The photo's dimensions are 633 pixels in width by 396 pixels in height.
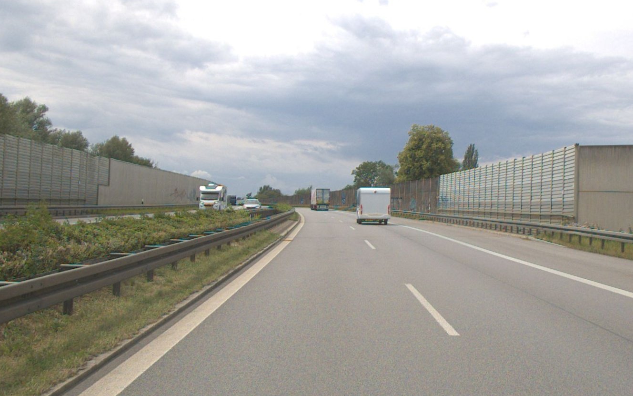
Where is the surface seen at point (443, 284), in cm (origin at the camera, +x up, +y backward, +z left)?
(-165, -1519, -254)

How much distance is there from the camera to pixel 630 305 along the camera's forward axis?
1216cm

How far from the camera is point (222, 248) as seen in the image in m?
21.1

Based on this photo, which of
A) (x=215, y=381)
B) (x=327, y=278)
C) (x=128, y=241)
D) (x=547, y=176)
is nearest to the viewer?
(x=215, y=381)

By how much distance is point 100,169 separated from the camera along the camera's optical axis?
2554 inches

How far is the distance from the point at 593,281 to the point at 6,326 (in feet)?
40.0

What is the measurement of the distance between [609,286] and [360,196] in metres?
44.6

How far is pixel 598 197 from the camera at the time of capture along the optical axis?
34242mm

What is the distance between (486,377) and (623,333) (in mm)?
3273

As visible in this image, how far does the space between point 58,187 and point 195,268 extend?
41.1 m

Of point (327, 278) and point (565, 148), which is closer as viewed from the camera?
point (327, 278)

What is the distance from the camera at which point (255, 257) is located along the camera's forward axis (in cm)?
2127

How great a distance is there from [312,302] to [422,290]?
104 inches

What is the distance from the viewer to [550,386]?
21.6 feet

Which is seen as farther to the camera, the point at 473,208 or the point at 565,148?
the point at 473,208

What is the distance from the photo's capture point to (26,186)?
158 ft

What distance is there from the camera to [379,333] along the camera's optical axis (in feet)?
30.7

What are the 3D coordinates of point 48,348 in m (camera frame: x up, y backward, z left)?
(-1.31, -7.17, 2.44)

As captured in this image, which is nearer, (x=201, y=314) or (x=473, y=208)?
(x=201, y=314)

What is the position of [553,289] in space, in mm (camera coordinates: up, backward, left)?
(-1678, -14503, -4547)

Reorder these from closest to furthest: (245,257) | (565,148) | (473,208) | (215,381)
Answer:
(215,381) < (245,257) < (565,148) < (473,208)

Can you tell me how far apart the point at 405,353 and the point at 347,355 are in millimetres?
608

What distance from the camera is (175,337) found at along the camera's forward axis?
8993mm
